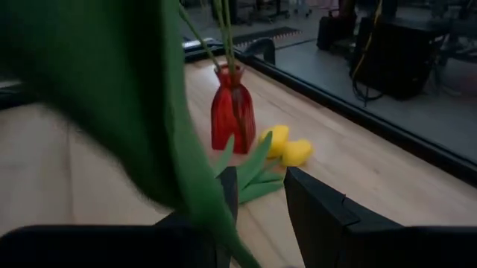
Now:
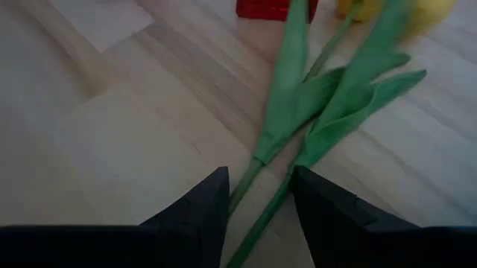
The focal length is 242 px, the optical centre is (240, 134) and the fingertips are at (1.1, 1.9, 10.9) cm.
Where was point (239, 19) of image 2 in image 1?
[212, 150]
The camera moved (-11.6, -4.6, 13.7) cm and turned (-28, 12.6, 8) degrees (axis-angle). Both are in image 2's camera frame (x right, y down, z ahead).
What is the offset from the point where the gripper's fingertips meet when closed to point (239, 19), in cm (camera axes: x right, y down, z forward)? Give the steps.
Same point in image 1: (212, 150)
Lens distortion: small
Without the rotation = (212, 150) rotated by (28, -12.6, -8) degrees = (143, 31)
Shift in x = 143 - 239 = -96 px
Pixels from centre = 143 - 240 = -97 px
Depth = (focal length · move right - pixels from centre · move ahead) / shift = (242 · (-11.6) - (-97) · 13.7) / (-96) = (-2807.2 - (-1328.9)) / (-96) = -1478.3 / (-96) = 15.4 cm
Right of the camera = (x - centre x) · depth / focal length = (239 - 240) · 15.4 / 242 = -0.1 cm
Down from the camera = (y - centre y) · depth / focal length = (19 - 134) · 15.4 / 242 = -7.3 cm
From the fingertips = (right, down, depth) - fingertips = (-0.1, -7.3, 15.4) - (1.1, 1.9, 10.9) = (-1.2, -9.2, 4.5) cm
Would the fingertips close on that exact spot? no
